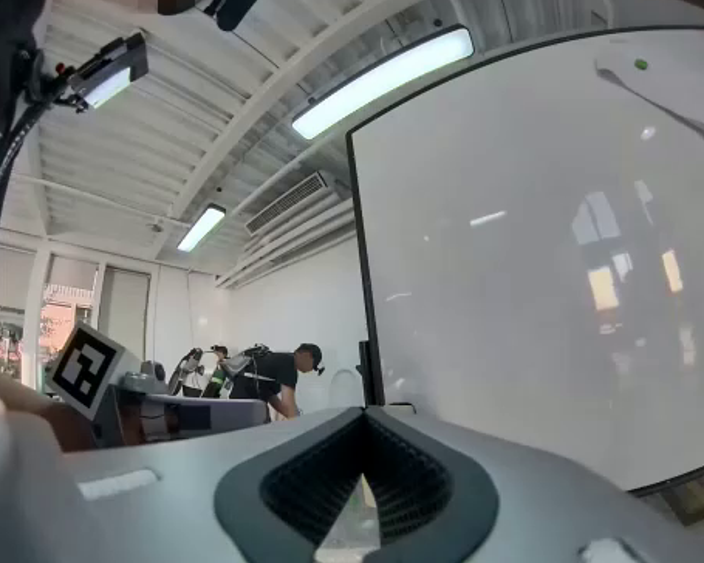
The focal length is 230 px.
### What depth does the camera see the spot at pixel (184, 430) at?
14.2 cm.

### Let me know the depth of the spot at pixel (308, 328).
299.5 cm.

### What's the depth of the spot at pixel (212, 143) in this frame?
170.8 cm.

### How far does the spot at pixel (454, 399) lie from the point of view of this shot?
34.0 cm.

